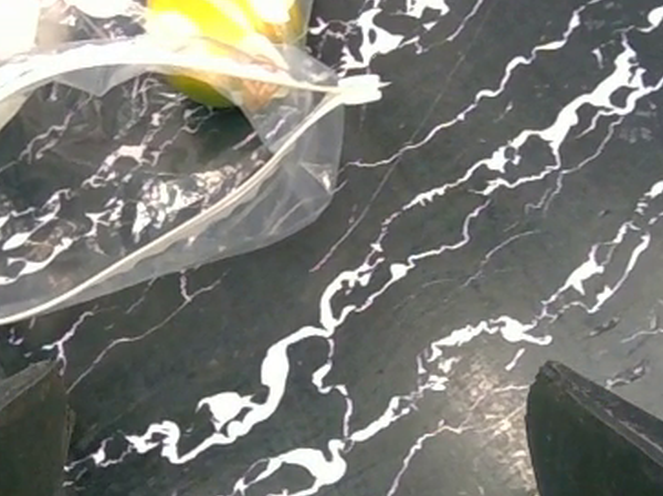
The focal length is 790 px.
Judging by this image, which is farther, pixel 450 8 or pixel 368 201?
pixel 450 8

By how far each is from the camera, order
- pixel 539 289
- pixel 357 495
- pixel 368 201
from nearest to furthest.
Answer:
pixel 357 495, pixel 539 289, pixel 368 201

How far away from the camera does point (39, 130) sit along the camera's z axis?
1.351 feet

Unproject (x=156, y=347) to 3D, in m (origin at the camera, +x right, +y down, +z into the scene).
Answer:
(-0.080, 0.046, 0.358)

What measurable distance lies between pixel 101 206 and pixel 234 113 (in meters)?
0.081

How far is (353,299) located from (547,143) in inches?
4.54

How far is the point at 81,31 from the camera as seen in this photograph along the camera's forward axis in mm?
300

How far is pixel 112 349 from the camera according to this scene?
0.361 metres

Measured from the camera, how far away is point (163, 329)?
0.361 metres

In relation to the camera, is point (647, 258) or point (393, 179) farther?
point (393, 179)

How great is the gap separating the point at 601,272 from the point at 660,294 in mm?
25

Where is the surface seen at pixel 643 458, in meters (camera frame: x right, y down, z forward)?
(0.039, 0.026, 0.098)

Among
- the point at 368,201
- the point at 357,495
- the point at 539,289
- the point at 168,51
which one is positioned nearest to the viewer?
the point at 168,51

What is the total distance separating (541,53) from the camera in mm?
387

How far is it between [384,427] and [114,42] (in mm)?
185

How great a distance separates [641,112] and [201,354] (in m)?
0.229

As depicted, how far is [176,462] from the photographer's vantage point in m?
0.338

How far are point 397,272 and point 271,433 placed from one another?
0.295ft

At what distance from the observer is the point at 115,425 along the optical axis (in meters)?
0.348

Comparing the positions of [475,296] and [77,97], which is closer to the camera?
[475,296]

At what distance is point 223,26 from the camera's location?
0.325 meters

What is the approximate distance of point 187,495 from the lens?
1.088ft

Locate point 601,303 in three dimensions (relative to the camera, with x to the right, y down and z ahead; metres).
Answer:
(0.114, 0.024, 0.338)
